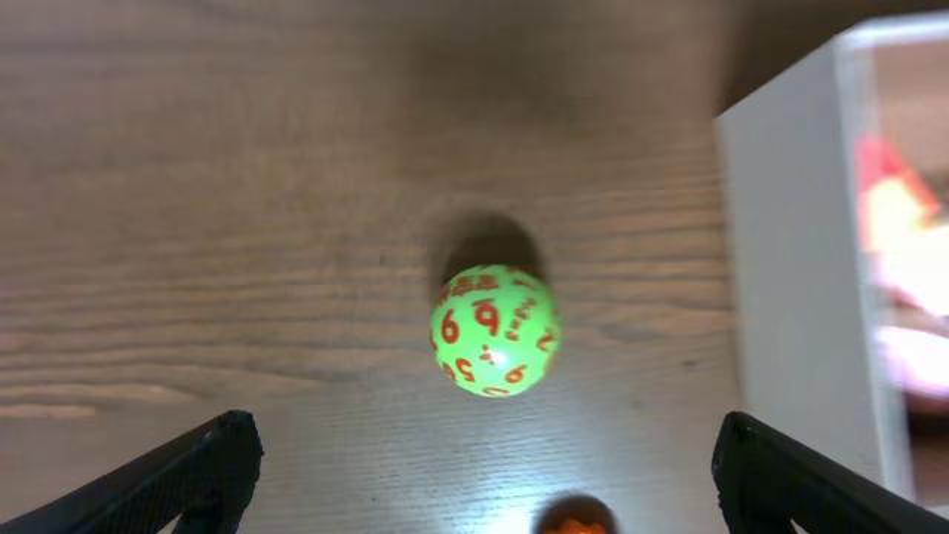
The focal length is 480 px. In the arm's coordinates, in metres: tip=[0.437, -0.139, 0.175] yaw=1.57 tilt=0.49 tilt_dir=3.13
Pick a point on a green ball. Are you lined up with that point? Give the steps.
Green ball: at (496, 324)
Spot straight below the gripper: (473, 351)
Error right in the image ≈ 0.010 m
Error up in the image ≈ 0.012 m
Image right, in the arm's axes = (cos(yaw), sin(yaw)) = (cos(1.57), sin(1.57)) = (0.001, 1.000)
Image up, in the arm's axes = (-sin(yaw), cos(yaw)) = (-1.000, 0.001)
Move = error right × image right + error up × image up = 0.010 × (0.001, 1.000) + 0.012 × (-1.000, 0.001) = (-0.012, 0.010) m
New position = tip + move = (0.437, -0.139) + (-0.012, 0.010) = (0.425, -0.129) m
Distance to move = √((-0.012)² + 0.010²) = 0.016 m
Lined up (within 0.02 m)? 0.016 < 0.02, so yes
